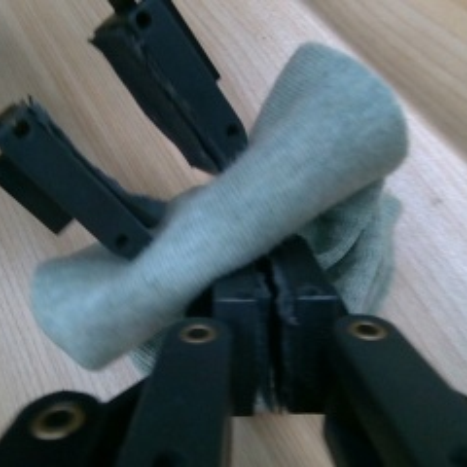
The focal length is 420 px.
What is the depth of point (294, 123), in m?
0.07
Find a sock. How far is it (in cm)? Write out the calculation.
Position in the image: (236, 213)
Edge pixels: (62, 347), (380, 81)
Apparent span = sqrt((380 - 62)^2 + (347 - 81)^2) = 415 px
Actual span: about 7.2 cm
Distance = focal length * actual span / apparent span = 420 * 7.2 / 415 = 7.3 cm
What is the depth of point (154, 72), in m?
0.08
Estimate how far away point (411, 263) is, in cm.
11.5
